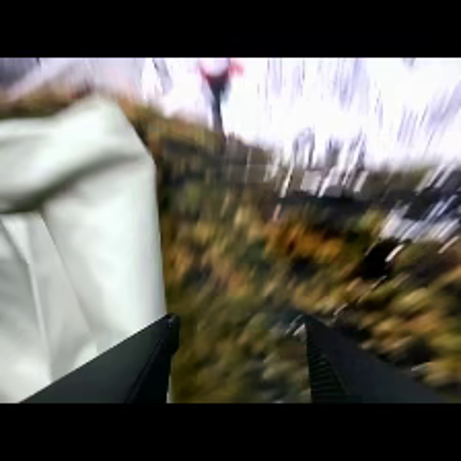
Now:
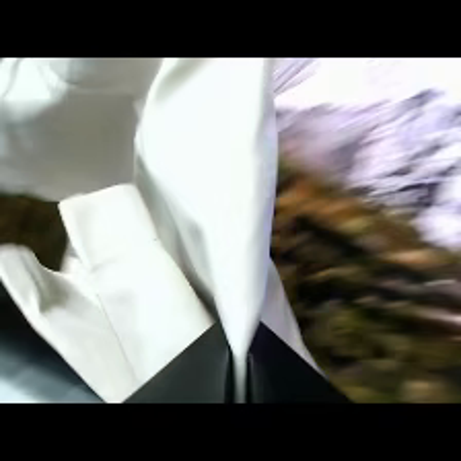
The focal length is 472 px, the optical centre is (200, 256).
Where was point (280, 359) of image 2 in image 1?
on the gripper
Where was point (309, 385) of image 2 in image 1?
on the gripper
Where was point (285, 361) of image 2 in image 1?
on the gripper
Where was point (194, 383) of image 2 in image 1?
on the gripper
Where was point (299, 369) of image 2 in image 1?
on the gripper
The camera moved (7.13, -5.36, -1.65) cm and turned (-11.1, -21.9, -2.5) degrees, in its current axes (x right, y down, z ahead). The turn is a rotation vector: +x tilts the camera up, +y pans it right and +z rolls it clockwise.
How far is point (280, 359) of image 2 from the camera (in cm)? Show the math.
In image 1: it moves with the camera, so can't triangulate
Depth by eye ≈ 12.5 cm
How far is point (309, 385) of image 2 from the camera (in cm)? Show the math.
In image 1: it moves with the camera, so can't triangulate
Depth by eye ≈ 11.0 cm
